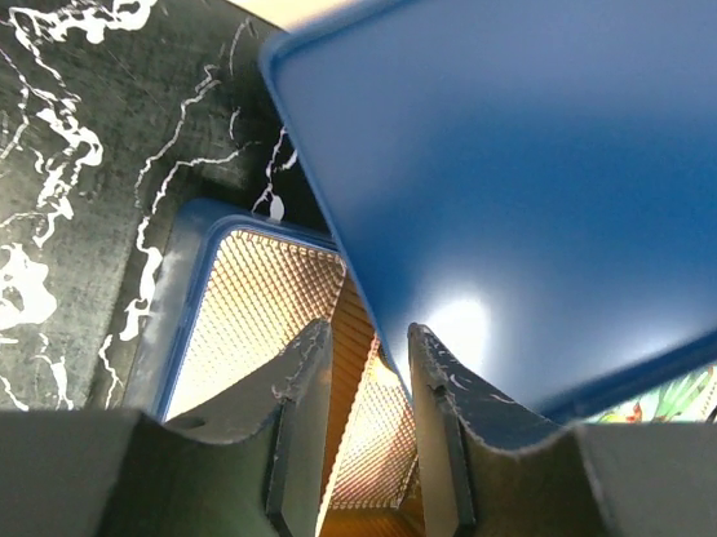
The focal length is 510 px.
Operator: Quick one: depth of point <522, 100>?
A) 0.771 m
B) 0.414 m
C) 0.223 m
Robot: C
Operator: Check whether the distance from the camera to point <354, 448> is below 0.22 m.
A) No
B) Yes
Robot: A
Operator: So which is further, point <308, 152> or point <341, 276>?
A) point <308, 152>
B) point <341, 276>
Robot: B
Operator: how far away is point <242, 31> from the camera in this shot
A) 0.478 m
B) 0.266 m
C) 0.859 m
Robot: B
Operator: What's the range from the camera to point <78, 140>?
A) 0.244 m
B) 0.051 m
C) 0.112 m
D) 0.023 m
Robot: A
